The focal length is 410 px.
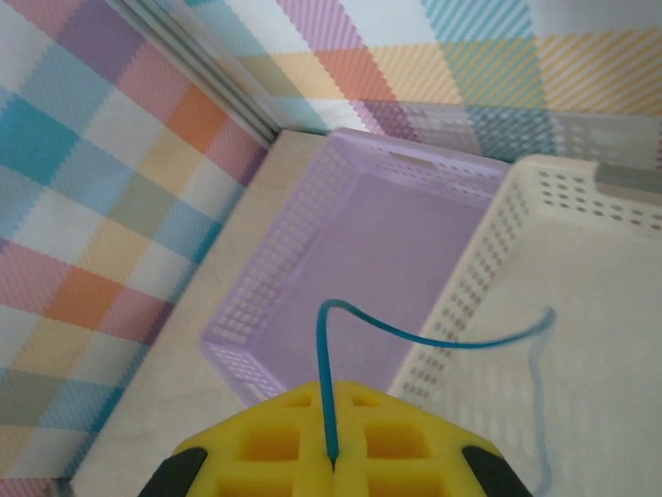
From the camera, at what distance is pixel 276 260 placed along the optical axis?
0.546 meters

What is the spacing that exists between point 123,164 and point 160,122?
0.294 ft

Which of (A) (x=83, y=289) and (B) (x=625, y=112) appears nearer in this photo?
(B) (x=625, y=112)

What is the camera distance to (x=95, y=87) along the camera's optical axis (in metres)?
0.575

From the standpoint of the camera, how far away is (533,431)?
0.347 m

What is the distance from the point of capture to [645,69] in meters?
0.298

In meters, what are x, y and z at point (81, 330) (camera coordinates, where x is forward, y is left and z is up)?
(0.655, 0.398, -0.131)

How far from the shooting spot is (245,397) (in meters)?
0.433

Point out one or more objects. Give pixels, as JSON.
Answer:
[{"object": "thin blue cable", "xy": [434, 342]}]

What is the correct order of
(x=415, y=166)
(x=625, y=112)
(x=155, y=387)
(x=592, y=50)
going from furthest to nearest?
1. (x=155, y=387)
2. (x=415, y=166)
3. (x=625, y=112)
4. (x=592, y=50)

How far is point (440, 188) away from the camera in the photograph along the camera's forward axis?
19.29 inches

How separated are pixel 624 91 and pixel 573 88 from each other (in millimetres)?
37

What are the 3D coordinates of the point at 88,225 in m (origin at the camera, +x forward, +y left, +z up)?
(0.620, 0.365, 0.038)

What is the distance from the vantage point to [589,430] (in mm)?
326

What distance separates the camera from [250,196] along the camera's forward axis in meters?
0.718

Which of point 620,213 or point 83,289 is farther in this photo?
point 83,289

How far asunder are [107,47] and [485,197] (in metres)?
0.553

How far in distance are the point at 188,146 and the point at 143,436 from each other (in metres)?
0.471
